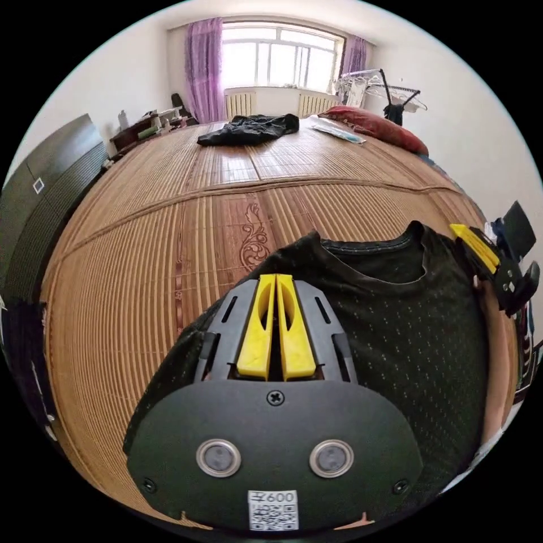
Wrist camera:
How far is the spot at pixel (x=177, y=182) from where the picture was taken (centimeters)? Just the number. 35.1
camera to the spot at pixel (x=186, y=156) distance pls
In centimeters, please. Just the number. 46.0
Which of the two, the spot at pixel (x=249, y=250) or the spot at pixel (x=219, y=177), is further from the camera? spot at pixel (x=219, y=177)
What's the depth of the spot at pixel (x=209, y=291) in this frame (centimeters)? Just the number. 21.6
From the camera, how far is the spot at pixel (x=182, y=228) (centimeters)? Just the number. 26.6
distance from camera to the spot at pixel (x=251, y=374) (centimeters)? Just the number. 6.2
